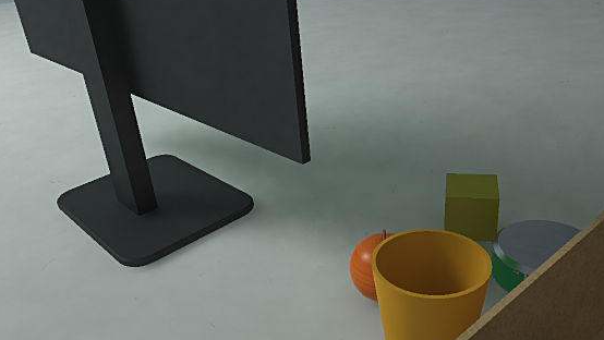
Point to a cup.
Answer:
(422, 315)

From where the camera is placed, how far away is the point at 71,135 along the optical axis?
0.917 m

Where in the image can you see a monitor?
(168,46)

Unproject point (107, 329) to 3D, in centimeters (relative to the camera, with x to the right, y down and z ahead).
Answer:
(-17.1, 14.0, 48.8)

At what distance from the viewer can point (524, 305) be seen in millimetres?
321

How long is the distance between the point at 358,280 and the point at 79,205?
0.380 m

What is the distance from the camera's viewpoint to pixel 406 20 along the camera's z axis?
4.578 ft

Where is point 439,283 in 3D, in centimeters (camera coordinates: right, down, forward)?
(10.1, 8.4, 41.9)

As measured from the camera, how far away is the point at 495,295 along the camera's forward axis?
1.603 ft

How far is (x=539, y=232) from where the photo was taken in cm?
50.6

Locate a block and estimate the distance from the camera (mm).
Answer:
(472, 205), 545 mm

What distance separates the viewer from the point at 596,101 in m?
0.843

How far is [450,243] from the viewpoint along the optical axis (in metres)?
0.404

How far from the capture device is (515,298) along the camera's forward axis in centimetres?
30.8
